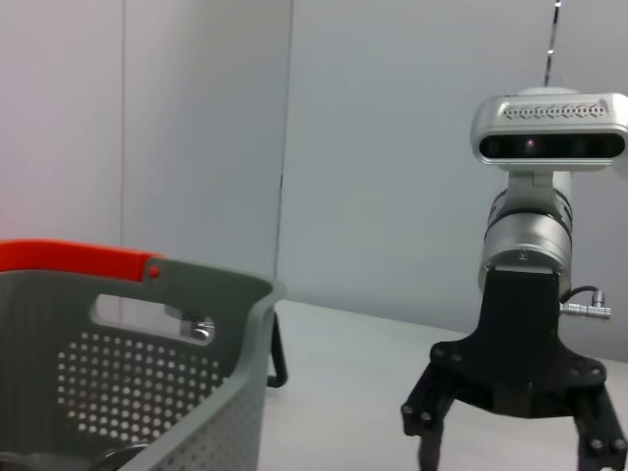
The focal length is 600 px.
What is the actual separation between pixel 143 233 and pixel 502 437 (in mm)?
441

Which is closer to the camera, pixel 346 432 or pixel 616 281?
pixel 346 432

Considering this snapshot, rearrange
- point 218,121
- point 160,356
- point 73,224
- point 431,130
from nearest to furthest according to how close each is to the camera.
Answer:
1. point 160,356
2. point 73,224
3. point 218,121
4. point 431,130

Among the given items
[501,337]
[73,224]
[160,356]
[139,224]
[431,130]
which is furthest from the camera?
[431,130]

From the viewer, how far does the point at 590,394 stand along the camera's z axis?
1.164ft

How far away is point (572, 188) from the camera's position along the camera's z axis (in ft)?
2.837

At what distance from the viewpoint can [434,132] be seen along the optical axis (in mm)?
908

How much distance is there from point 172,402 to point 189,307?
0.261 ft

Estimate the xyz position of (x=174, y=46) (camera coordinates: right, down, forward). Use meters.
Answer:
(-0.152, -0.220, 0.686)

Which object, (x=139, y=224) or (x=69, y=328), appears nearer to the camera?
(x=69, y=328)

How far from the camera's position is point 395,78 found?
35.88 inches

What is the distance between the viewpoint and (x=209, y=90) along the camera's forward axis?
0.767 m

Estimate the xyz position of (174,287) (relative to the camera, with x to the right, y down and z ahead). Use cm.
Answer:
(-10.2, 3.6, 45.7)

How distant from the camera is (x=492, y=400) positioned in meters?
0.369

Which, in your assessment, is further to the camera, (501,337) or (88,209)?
(88,209)

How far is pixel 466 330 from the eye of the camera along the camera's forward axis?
94.1 cm

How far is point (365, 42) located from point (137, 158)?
431mm

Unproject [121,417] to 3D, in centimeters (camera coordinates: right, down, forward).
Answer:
(-15.0, 14.4, 48.8)

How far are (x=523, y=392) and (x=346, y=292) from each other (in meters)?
0.633

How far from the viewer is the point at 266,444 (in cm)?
56.0

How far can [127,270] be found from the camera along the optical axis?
0.469 meters

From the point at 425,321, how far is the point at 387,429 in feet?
1.247

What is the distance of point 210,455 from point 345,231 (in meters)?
0.667
